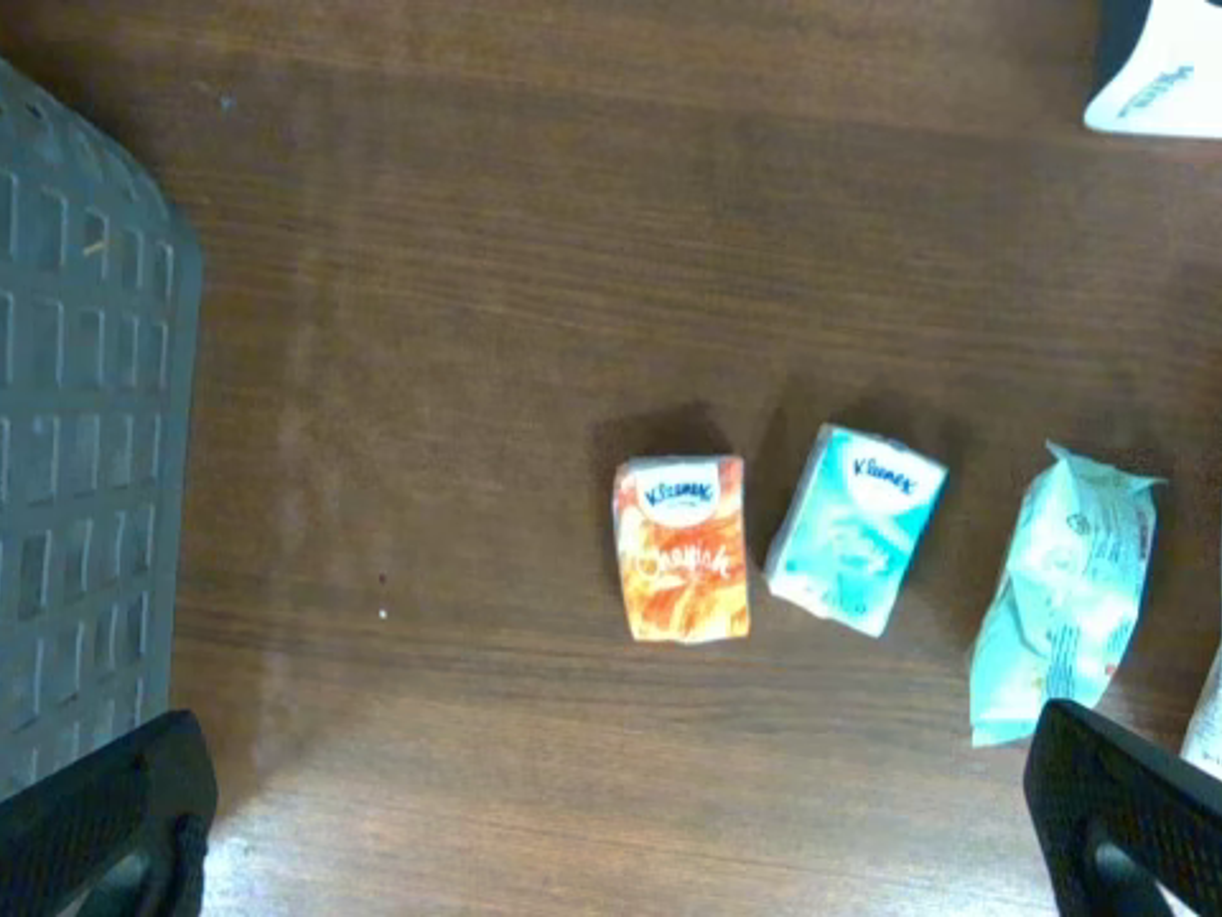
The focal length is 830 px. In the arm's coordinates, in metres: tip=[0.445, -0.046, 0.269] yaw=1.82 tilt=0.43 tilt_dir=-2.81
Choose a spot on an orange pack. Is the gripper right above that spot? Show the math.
Orange pack: pixel (678, 495)
Spot straight below the gripper: (648, 527)
Error right in the picture: about 0.013 m
Error up in the picture: about 0.014 m
Picture right, in the arm's axes = (cos(yaw), sin(yaw)) = (cos(1.82), sin(1.82)) = (-0.247, 0.969)
Picture up, in the arm's axes = (-sin(yaw), cos(yaw)) = (-0.969, -0.247)
Move = error right * picture right + error up * picture up = 0.013 * (-0.247, 0.969) + 0.014 * (-0.969, -0.247) = (-0.017, 0.009) m
Goal = tip + move = (0.445, -0.046) + (-0.017, 0.009) = (0.428, -0.037) m
Length of the move = sqrt((-0.017)^2 + 0.009^2) = 0.019 m
Lined up (within 0.02 m)? 0.019 < 0.02, so yes
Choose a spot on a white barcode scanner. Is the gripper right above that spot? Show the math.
White barcode scanner: pixel (1220, 67)
Spot straight below the gripper: (648, 527)
Error right in the picture: about 0.211 m
Error up in the picture: about 0.175 m
Picture right, in the arm's axes = (cos(yaw), sin(yaw)) = (cos(1.82), sin(1.82)) = (-0.247, 0.969)
Picture up, in the arm's axes = (-sin(yaw), cos(yaw)) = (-0.969, -0.247)
Move = error right * picture right + error up * picture up = 0.211 * (-0.247, 0.969) + 0.175 * (-0.969, -0.247) = (-0.222, 0.161) m
Goal = tip + move = (0.445, -0.046) + (-0.222, 0.161) = (0.223, 0.115) m
Length of the move = sqrt((-0.222)^2 + 0.161^2) = 0.274 m
Lined up (within 0.02 m)? 0.274 >= 0.02, so no
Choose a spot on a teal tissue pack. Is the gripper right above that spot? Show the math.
Teal tissue pack: pixel (869, 485)
Spot straight below the gripper: (648, 527)
Error right in the picture: about 0.091 m
Error up in the picture: about 0.019 m
Picture right, in the arm's axes = (cos(yaw), sin(yaw)) = (cos(1.82), sin(1.82)) = (-0.247, 0.969)
Picture up, in the arm's axes = (-sin(yaw), cos(yaw)) = (-0.969, -0.247)
Move = error right * picture right + error up * picture up = 0.091 * (-0.247, 0.969) + 0.019 * (-0.969, -0.247) = (-0.041, 0.083) m
Goal = tip + move = (0.445, -0.046) + (-0.041, 0.083) = (0.404, 0.037) m
Length of the move = sqrt((-0.041)^2 + 0.083^2) = 0.093 m
Lined up (within 0.02 m)? 0.093 >= 0.02, so no
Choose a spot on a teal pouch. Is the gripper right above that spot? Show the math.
Teal pouch: pixel (1062, 615)
Spot straight below the gripper: (648, 527)
Error right in the picture: about 0.164 m
Error up in the picture: about -0.031 m
Picture right, in the arm's axes = (cos(yaw), sin(yaw)) = (cos(1.82), sin(1.82)) = (-0.247, 0.969)
Picture up, in the arm's axes = (-sin(yaw), cos(yaw)) = (-0.969, -0.247)
Move = error right * picture right + error up * picture up = 0.164 * (-0.247, 0.969) + (-0.031) * (-0.969, -0.247) = (-0.010, 0.167) m
Goal = tip + move = (0.445, -0.046) + (-0.010, 0.167) = (0.435, 0.121) m
Length of the move = sqrt((-0.010)^2 + 0.167^2) = 0.167 m
Lined up (within 0.02 m)? 0.167 >= 0.02, so no
